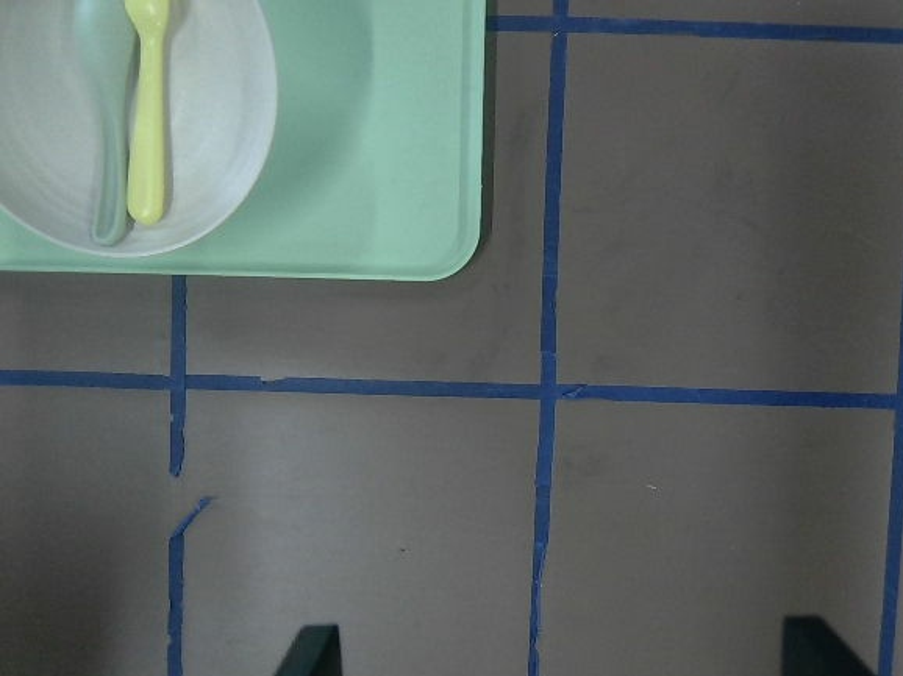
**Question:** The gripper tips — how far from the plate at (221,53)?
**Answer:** approximately 44.7 centimetres

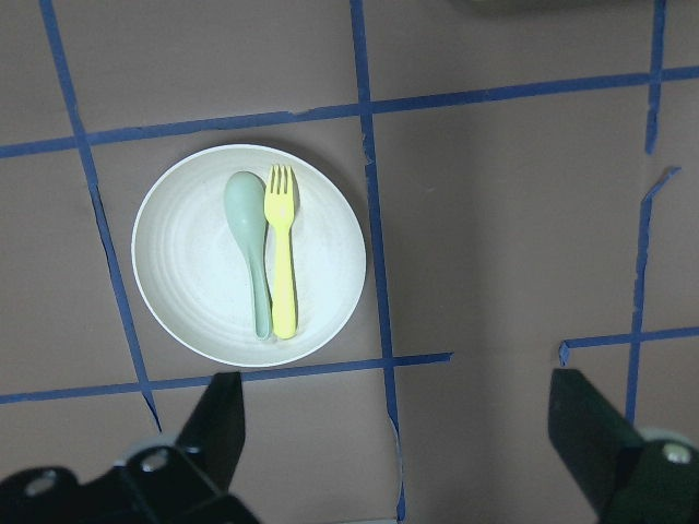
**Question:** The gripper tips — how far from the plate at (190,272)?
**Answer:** approximately 34.6 centimetres

